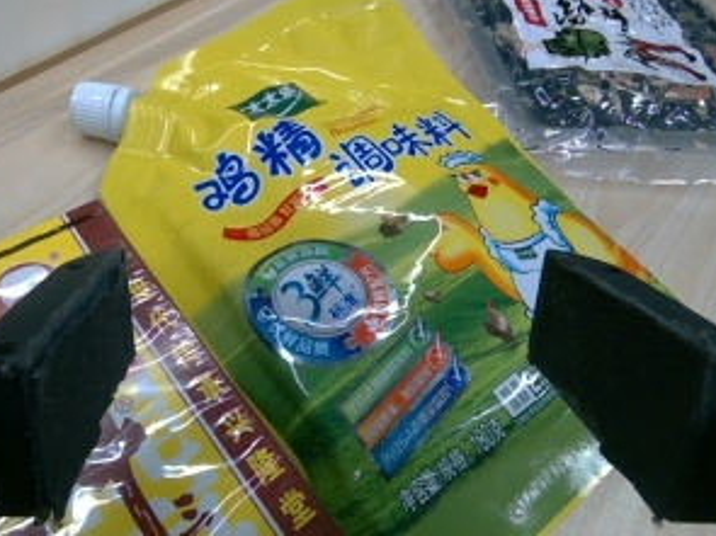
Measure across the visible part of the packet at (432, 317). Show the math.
True size ≈ 20.2 cm
Edges: (223, 36), (571, 503)
Size in the image = √((571 - 223)² + (503 - 36)²) = 582 px
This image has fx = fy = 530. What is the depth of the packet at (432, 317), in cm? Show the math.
Distance = focal length × true size / size in the image = 530 × 20.2 / 582 = 18.4 cm
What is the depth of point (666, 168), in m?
0.230
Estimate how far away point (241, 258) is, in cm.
15.8
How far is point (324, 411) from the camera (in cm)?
13.1
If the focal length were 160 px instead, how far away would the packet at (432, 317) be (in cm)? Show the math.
Distance = focal length × true size / size in the image = 160 × 20.2 / 582 = 5.6 cm
